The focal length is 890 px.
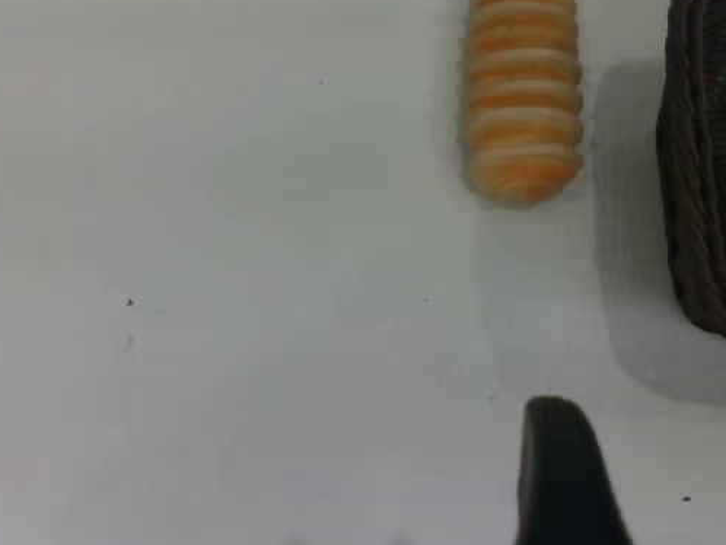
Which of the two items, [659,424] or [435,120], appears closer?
[659,424]

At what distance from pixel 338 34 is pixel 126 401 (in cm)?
24.1

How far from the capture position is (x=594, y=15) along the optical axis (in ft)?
1.749

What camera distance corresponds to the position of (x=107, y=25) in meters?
0.522

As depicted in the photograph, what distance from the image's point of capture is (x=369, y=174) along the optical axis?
0.497 m

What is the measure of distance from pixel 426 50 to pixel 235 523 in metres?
0.285

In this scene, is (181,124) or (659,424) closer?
(659,424)

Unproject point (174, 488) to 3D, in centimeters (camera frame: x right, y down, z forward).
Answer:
(-9.2, 10.5, 44.1)

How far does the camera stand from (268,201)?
490 millimetres

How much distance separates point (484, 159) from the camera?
47.0cm

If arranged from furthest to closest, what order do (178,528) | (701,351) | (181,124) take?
(181,124), (701,351), (178,528)

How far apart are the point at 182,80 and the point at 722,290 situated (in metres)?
0.311

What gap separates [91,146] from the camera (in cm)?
49.7

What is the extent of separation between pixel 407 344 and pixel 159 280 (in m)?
0.135

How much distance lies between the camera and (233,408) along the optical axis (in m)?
0.454

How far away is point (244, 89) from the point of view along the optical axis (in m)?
0.511

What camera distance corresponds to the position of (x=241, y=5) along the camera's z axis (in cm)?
52.9

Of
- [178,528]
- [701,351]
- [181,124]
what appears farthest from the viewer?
[181,124]

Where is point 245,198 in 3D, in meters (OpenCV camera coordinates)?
(-0.064, -0.040, 0.490)

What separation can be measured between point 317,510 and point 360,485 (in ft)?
0.079

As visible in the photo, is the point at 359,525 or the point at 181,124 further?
the point at 181,124

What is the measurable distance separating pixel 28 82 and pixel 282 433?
0.806ft

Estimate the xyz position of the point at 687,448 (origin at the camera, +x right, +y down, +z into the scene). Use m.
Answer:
(0.164, 0.089, 0.453)
